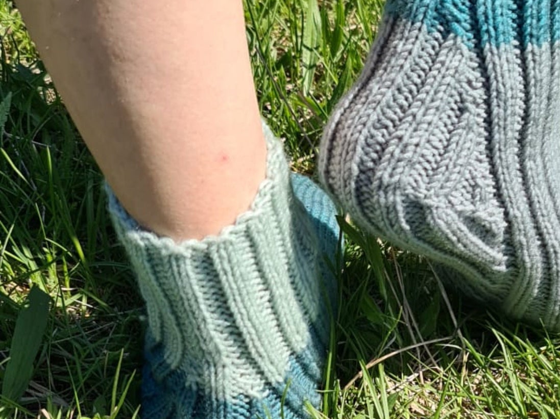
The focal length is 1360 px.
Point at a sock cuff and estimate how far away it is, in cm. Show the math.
Location: (234, 288)
Edge pixels: (190, 382), (280, 142)
Size in the image = √((280 − 190)² + (382 − 142)²) = 256 px
Real size ≈ 10.9 cm
Depth = focal length × real size / size in the image = 1360 × 10.9 / 256 = 57.9 cm
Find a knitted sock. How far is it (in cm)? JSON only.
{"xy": [482, 67], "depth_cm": 56.1}
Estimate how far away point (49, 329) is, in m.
0.67
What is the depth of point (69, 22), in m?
0.48
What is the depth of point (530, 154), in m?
0.59
